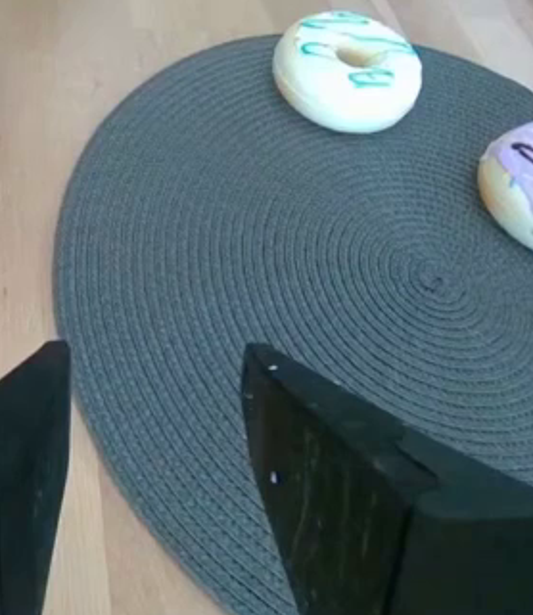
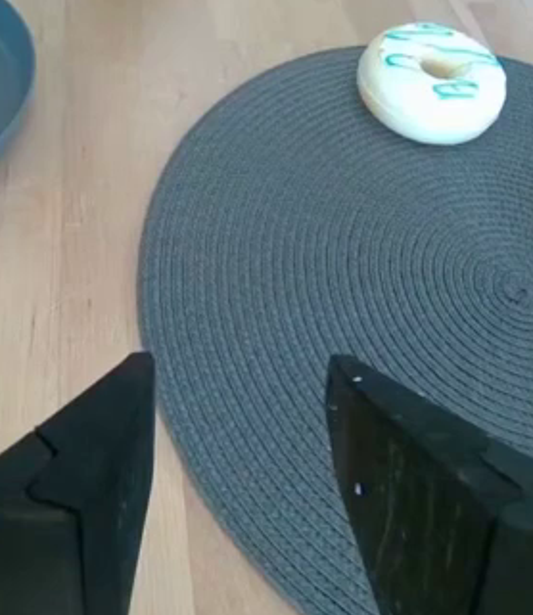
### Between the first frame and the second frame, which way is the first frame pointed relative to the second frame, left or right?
right

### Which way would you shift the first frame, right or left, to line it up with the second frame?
right

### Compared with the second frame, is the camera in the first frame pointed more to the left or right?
right

